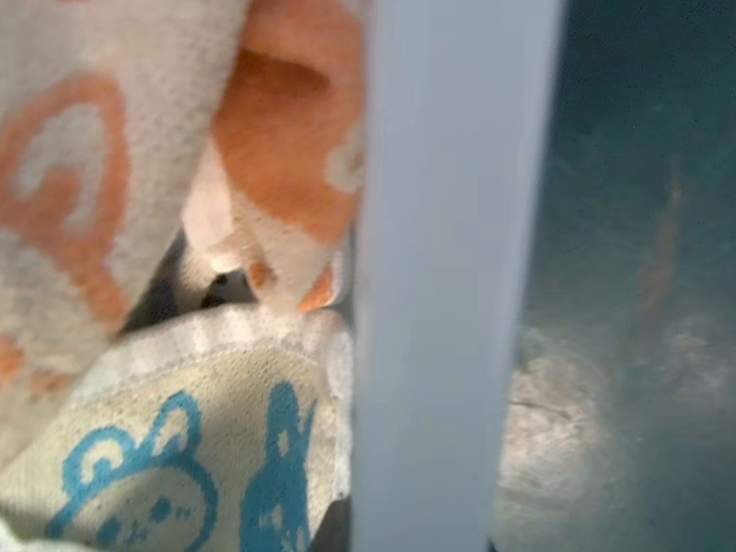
**Question:** For the point at [540, 489] and the point at [585, 207], whose distance to the camera is larger?
**Answer:** point at [540, 489]

**Question:** how far away is the point at [13, 133] from the camera in this shot
Give it in cm.
**Answer:** 6.4

**Question:** Measure the point at [645, 134] to the point at [540, 489], straight line. Give it in cm.
**Answer:** 11.3

**Question:** What's the depth of the point at [734, 523] in this frame, in cm?
**Answer:** 15.4

